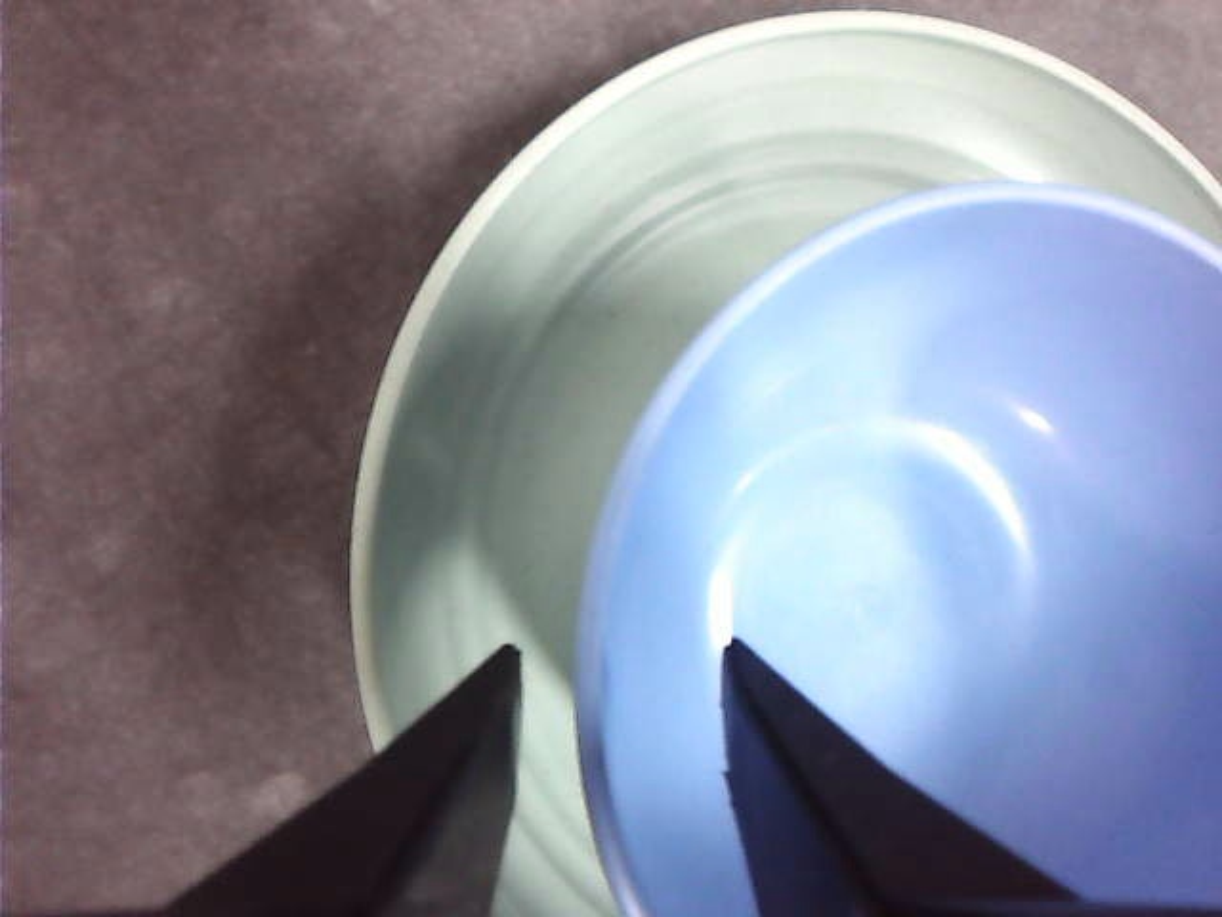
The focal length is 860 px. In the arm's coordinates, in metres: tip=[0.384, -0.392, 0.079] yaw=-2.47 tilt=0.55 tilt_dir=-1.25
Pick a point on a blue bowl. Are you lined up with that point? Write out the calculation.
Blue bowl: pixel (927, 469)
Where the gripper would land: (626, 665)
Error right in the image ≈ 0.066 m
Error up in the image ≈ 0.035 m
Image right, in the arm's axes = (cos(yaw), sin(yaw)) = (cos(-2.47), sin(-2.47)) = (-0.783, -0.622)
Image up, in the arm's axes = (-sin(yaw), cos(yaw)) = (0.622, -0.783)
Move = error right · image right + error up · image up = 0.066 · (-0.783, -0.622) + 0.035 · (0.622, -0.783) = (-0.030, -0.068) m
Target = tip + move = (0.384, -0.392) + (-0.030, -0.068) = (0.354, -0.460) m
Length of the move = √((-0.030)² + (-0.068)²) = 0.074 m
Lined up (within 0.02 m)? 0.074 ≥ 0.02, so no
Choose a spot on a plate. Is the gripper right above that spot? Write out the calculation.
Plate: pixel (766, 128)
Where the gripper would land: (626, 665)
Error right in the image ≈ 0.032 m
Error up in the image ≈ 0.098 m
Image right, in the arm's axes = (cos(yaw), sin(yaw)) = (cos(-2.47), sin(-2.47)) = (-0.783, -0.622)
Image up, in the arm's axes = (-sin(yaw), cos(yaw)) = (0.622, -0.783)
Move = error right · image right + error up · image up = 0.032 · (-0.783, -0.622) + 0.098 · (0.622, -0.783) = (0.036, -0.097) m
Target = tip + move = (0.384, -0.392) + (0.036, -0.097) = (0.420, -0.489) m
Length of the move = √(0.036² + (-0.097)²) = 0.103 m
Lined up (within 0.02 m)? 0.103 ≥ 0.02, so no
